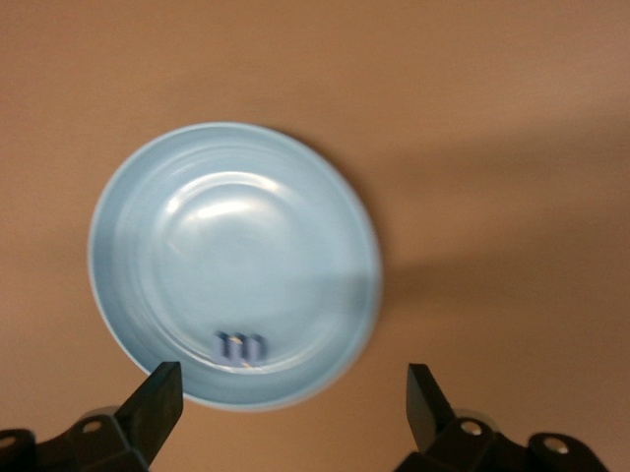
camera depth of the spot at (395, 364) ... 28.1 cm
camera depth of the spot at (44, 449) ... 10.1 cm
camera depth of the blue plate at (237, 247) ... 27.3 cm
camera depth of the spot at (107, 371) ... 31.1 cm
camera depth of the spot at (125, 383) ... 31.2 cm
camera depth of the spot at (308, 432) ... 30.1 cm
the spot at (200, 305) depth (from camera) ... 28.5 cm
